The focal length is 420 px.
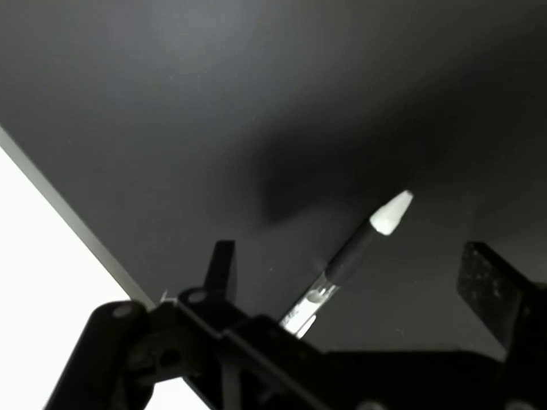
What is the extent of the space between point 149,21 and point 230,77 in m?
0.033

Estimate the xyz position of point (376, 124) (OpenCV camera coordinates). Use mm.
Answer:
(38, -30, 155)

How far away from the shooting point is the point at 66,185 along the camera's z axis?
19.0cm

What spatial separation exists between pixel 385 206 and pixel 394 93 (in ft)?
0.155

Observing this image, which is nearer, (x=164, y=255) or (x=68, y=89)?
(x=68, y=89)

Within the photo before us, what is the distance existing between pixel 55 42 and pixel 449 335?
0.718 feet

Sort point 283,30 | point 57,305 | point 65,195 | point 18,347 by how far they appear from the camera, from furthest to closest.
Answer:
1. point 18,347
2. point 57,305
3. point 65,195
4. point 283,30

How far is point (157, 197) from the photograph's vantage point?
18.7cm

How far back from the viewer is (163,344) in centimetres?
11.1

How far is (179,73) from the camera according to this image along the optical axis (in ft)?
0.507

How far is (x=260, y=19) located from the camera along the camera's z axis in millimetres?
141

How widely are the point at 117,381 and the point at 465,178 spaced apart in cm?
14.0

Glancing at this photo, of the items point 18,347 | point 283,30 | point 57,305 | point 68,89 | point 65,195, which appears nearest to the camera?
point 283,30

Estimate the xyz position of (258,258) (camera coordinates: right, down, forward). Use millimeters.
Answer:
(-7, 26, 199)

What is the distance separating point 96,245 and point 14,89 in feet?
0.357

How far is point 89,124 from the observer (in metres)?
0.171

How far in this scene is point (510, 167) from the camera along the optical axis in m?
0.158

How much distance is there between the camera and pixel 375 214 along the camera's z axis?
17.6cm

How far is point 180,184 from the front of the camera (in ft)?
0.595

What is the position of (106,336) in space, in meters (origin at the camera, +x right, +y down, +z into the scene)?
(-0.039, 0.031, 0.096)

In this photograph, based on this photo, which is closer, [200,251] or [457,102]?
[457,102]

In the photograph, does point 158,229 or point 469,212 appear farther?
point 158,229

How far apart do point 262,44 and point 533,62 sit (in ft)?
0.293
